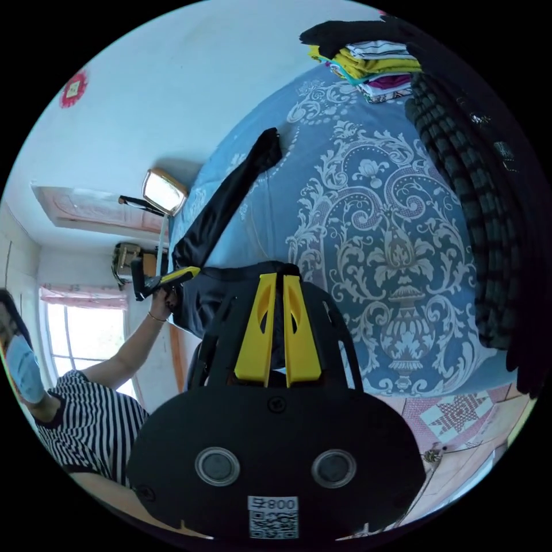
How far away does the point at (x=310, y=200) sit from the point where this was shot? No need to be exact. Write numbers in words.
Two hundred forty-seven millimetres.
Estimate the real-world distance between the point at (x=234, y=157) and the clock at (x=164, y=192). No need to be exact. Write numbers in words.
Seven hundred three millimetres.
From this vantage point, how far off is the clock at (x=164, y=192)? No need to be exact. Write numbers in words.
Eight hundred fourteen millimetres.
